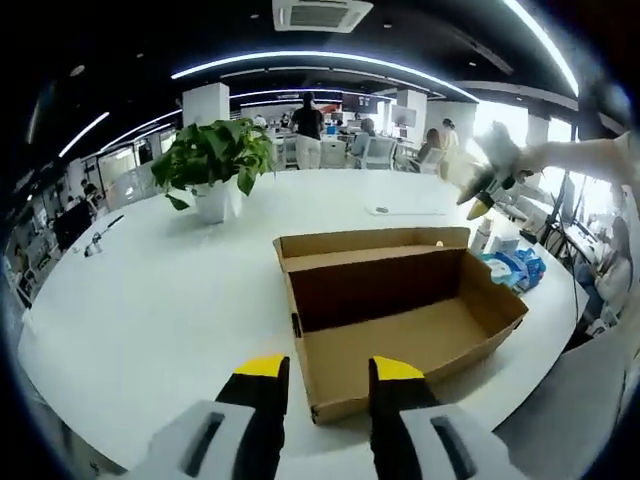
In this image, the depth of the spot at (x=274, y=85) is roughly 4.34 m.
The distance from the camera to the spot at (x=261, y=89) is 4.33 m.
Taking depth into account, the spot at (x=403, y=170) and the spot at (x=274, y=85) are 4.76 m apart.
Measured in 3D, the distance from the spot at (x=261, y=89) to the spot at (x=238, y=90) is 0.69 m.
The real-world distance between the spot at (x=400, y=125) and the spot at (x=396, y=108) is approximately 0.34 m.
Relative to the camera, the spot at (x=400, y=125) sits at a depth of 3.04 m.
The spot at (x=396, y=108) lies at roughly 2.80 m from the camera.
